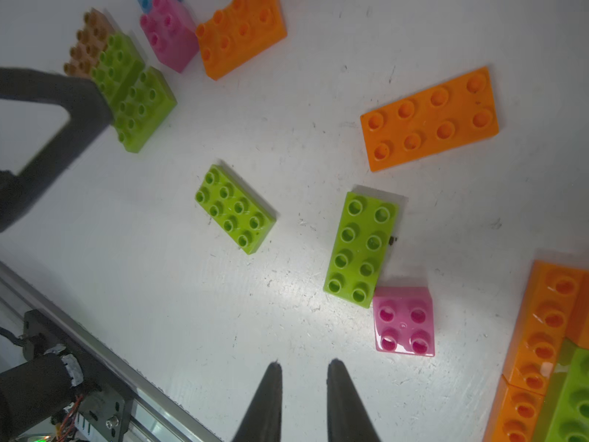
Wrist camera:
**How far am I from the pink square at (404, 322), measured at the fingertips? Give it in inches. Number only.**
3.1

